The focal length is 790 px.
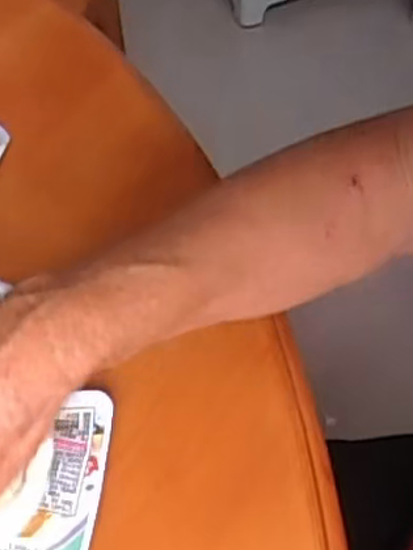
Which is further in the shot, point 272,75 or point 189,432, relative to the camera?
point 272,75

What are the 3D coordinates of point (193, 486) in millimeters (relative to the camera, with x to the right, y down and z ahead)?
(-5, 89, 329)

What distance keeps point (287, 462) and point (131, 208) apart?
0.573 feet

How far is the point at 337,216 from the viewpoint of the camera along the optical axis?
0.333 metres

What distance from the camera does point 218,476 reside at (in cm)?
33.4

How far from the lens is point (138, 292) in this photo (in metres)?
0.288

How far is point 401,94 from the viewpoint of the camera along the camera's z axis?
1.714 meters

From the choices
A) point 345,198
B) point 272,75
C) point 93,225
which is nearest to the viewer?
point 345,198

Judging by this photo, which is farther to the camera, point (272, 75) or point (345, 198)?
point (272, 75)

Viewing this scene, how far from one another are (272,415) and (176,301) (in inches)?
3.72

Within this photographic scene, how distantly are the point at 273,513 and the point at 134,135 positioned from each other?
237mm

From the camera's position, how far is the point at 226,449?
1.122ft

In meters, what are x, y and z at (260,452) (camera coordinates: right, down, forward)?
(0.024, 0.078, 0.345)

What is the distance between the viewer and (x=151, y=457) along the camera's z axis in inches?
13.09

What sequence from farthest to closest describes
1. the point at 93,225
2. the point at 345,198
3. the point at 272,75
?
1. the point at 272,75
2. the point at 93,225
3. the point at 345,198

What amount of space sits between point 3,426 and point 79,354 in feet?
0.114

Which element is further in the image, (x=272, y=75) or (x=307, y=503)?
(x=272, y=75)

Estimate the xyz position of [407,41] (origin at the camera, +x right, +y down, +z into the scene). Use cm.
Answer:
(40.9, -47.5, 163.2)

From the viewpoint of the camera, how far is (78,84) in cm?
48.2

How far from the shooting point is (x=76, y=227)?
1.430 feet

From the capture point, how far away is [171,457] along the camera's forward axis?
335 millimetres

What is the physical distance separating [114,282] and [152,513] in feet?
0.331

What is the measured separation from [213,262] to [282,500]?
0.356 ft
